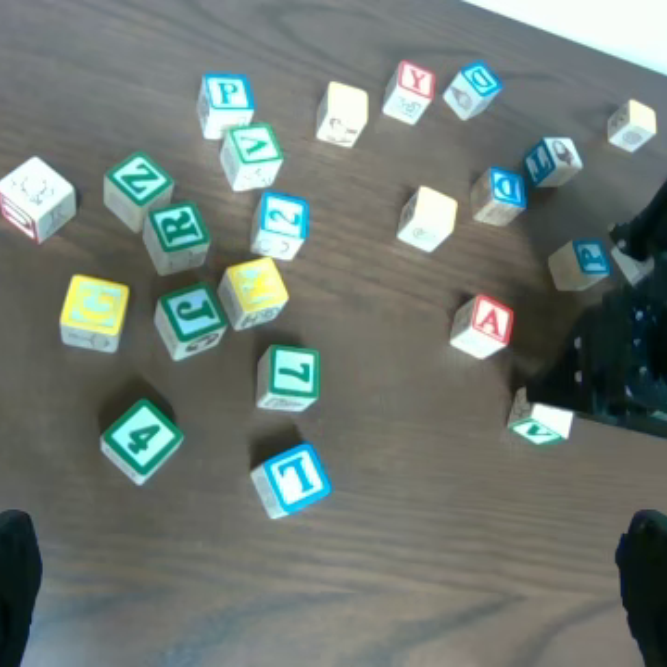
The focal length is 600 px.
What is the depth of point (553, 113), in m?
0.56
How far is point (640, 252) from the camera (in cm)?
35.4
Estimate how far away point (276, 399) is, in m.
0.35
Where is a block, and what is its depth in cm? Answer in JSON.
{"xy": [34, 193], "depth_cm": 33.4}
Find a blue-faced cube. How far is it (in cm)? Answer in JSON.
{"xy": [475, 86], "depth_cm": 49.3}
